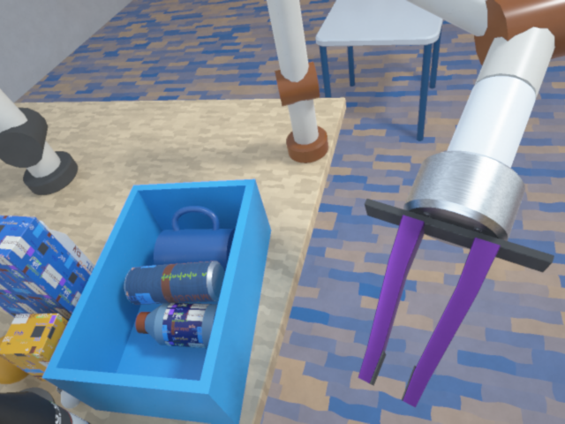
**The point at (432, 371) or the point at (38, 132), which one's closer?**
the point at (432, 371)

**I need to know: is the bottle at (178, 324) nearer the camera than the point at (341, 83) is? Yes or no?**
yes

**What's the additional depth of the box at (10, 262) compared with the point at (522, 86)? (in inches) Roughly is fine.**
5 inches

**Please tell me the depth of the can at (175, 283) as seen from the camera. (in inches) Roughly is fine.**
21 inches

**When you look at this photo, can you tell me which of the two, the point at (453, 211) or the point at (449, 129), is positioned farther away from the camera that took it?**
the point at (449, 129)

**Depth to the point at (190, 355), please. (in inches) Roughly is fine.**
22 inches

